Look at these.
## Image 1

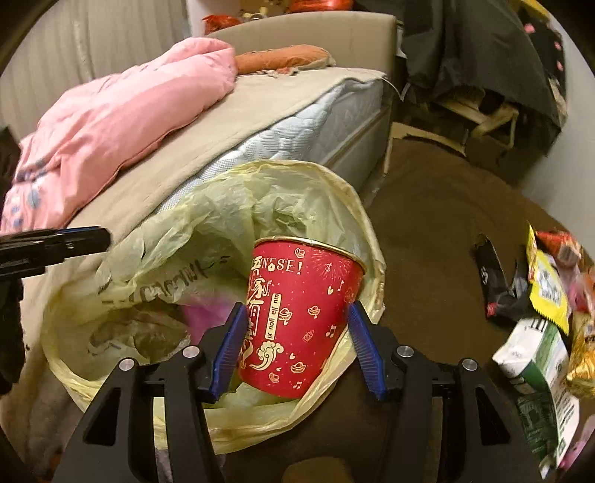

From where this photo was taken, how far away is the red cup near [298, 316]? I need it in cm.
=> 11 cm
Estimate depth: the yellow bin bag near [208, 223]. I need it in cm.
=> 21 cm
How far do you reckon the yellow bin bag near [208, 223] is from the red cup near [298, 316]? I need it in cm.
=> 15 cm
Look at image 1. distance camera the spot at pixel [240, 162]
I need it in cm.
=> 30 cm
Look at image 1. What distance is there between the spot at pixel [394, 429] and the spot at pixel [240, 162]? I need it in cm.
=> 32 cm
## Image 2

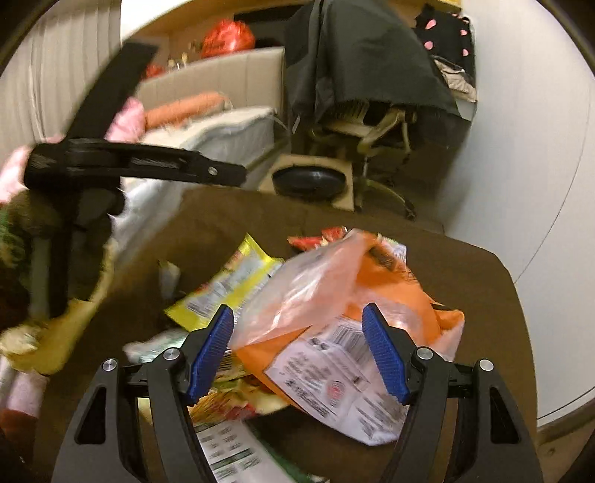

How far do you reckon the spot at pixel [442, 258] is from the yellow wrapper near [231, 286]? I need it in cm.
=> 26 cm
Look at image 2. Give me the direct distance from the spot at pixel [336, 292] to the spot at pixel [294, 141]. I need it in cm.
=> 129 cm
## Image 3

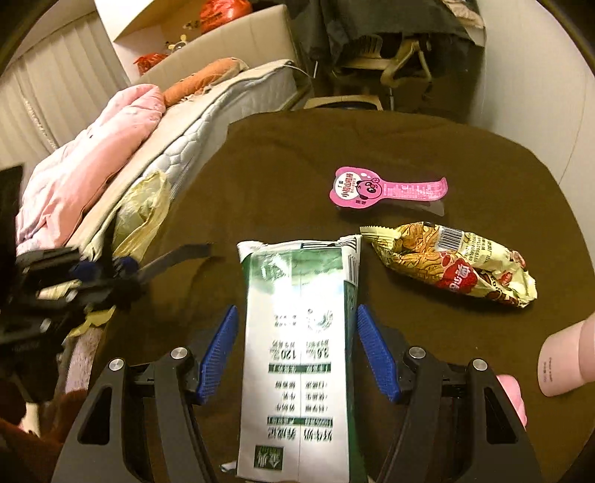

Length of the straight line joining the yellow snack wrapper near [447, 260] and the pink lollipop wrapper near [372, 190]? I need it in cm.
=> 8 cm
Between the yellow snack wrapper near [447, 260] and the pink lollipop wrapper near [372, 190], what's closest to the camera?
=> The yellow snack wrapper
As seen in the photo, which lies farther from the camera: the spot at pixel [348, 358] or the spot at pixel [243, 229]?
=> The spot at pixel [243, 229]
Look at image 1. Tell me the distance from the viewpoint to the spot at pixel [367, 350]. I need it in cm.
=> 8 cm
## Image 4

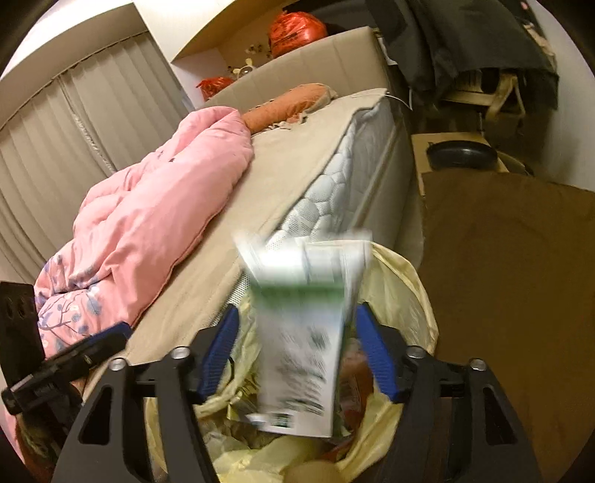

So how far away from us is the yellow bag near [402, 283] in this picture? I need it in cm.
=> 17 cm
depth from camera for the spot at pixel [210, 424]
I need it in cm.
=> 16 cm
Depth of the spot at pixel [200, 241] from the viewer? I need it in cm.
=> 39 cm
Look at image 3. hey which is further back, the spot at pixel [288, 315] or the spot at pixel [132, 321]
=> The spot at pixel [132, 321]
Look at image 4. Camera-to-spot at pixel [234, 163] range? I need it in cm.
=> 51 cm
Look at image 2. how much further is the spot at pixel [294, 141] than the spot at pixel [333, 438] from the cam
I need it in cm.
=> 113 cm
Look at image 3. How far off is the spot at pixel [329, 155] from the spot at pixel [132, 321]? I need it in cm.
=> 26 cm
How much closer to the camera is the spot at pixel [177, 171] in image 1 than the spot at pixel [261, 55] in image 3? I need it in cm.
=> 63 cm
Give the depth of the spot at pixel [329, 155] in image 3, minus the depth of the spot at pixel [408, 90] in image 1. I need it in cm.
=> -57 cm
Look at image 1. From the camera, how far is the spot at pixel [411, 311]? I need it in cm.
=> 13 cm
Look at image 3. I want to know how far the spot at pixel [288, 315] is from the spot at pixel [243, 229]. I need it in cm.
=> 11 cm
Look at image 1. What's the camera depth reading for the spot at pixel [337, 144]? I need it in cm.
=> 59 cm
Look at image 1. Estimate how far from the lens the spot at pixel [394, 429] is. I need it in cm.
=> 4 cm
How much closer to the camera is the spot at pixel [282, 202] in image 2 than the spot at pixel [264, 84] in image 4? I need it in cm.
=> 79 cm
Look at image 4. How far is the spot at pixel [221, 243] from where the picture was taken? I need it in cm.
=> 36 cm
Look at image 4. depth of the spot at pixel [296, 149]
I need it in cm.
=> 55 cm
